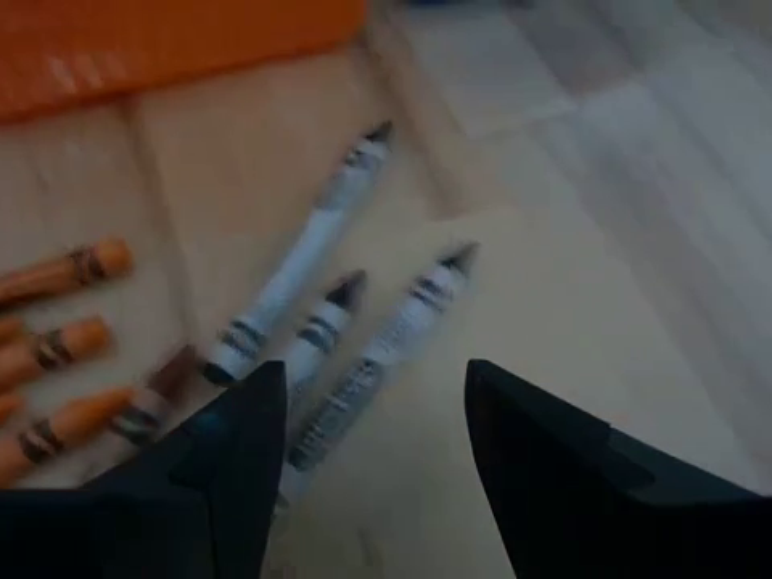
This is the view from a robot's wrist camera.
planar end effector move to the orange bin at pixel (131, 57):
left 6 centimetres, up 7 centimetres
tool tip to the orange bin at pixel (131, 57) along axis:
6 centimetres
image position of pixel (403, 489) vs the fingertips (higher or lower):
lower
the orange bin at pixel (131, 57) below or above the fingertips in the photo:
above
